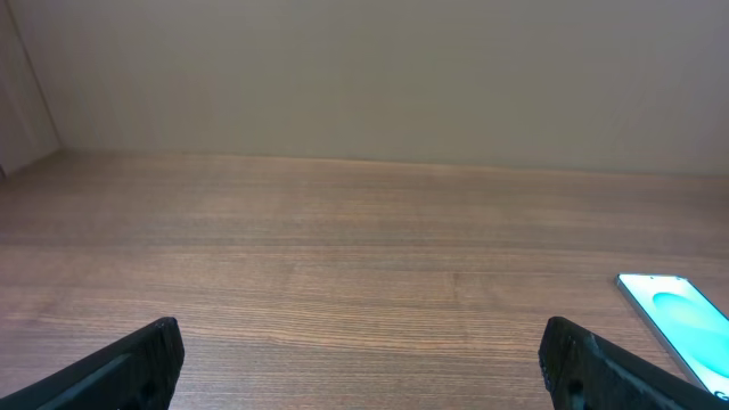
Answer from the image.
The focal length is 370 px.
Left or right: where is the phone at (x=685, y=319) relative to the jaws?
Right.
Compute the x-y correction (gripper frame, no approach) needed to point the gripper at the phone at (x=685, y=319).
Right 28.1 cm; down 15.8 cm.
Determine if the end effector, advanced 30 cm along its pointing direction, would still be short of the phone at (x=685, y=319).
No.
